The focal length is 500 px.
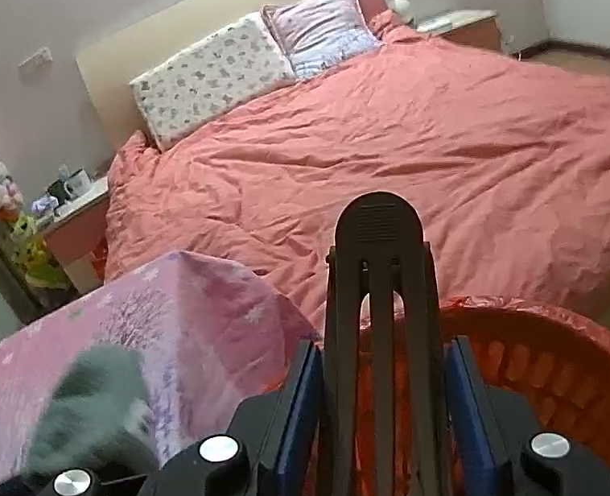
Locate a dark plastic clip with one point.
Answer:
[383, 415]

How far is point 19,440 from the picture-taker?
36.7 centimetres

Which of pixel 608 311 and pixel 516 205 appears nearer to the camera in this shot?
pixel 608 311

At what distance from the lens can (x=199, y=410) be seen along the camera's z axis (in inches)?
13.70

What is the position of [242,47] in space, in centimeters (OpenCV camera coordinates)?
(-30.0, -88.5, 209.2)

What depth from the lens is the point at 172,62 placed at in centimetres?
206.4

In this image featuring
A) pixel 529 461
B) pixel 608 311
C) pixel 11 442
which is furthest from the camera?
pixel 608 311

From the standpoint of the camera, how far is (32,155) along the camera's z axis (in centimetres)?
220.9

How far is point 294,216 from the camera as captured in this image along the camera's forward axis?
3.642 ft

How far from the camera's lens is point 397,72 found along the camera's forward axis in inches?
68.03

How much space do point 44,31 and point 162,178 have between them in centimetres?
112.5

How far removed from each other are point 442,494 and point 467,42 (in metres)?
2.483

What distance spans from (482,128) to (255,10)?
1491mm

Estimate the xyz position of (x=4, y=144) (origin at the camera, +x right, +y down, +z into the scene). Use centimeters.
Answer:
(-153.6, -49.0, 214.2)

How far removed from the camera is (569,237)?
26.77 inches

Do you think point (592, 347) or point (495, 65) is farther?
point (495, 65)

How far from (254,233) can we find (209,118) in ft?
3.668

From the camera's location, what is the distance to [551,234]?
0.700m
